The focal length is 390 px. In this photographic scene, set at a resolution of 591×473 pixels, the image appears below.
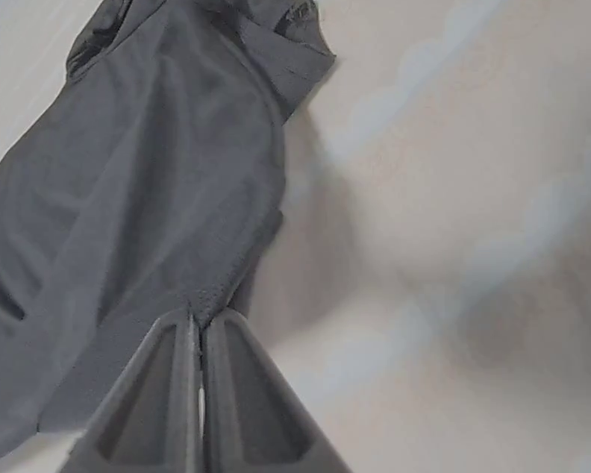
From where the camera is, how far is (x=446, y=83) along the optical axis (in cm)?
14.6

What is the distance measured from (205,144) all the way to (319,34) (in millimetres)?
83

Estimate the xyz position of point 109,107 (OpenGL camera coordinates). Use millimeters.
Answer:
(-142, 95, -262)

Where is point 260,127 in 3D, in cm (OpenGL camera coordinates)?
(-1.5, 5.0, -17.8)

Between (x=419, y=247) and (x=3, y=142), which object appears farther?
(x=3, y=142)

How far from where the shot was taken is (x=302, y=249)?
0.169 m

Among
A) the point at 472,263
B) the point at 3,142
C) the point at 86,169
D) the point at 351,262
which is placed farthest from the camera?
the point at 3,142

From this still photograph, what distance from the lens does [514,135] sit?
0.133m

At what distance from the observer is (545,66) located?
0.127m

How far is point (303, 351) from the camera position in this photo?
0.163m

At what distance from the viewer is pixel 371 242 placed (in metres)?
0.155

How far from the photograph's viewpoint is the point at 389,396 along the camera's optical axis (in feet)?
0.473

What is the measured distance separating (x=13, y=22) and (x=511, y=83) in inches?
33.03

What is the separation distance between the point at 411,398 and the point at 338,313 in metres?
0.041

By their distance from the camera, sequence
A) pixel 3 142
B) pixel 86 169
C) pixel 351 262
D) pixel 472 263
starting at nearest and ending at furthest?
pixel 472 263 → pixel 351 262 → pixel 86 169 → pixel 3 142

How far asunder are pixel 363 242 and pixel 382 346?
0.039 meters

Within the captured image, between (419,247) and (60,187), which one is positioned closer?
(419,247)

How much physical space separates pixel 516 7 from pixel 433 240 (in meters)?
0.098

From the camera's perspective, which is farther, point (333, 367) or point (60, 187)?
point (60, 187)

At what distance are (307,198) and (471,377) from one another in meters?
0.093

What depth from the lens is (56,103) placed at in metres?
0.310

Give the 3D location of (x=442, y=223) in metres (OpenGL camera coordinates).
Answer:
(0.053, 0.003, -0.143)

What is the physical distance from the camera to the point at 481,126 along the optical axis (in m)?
0.139
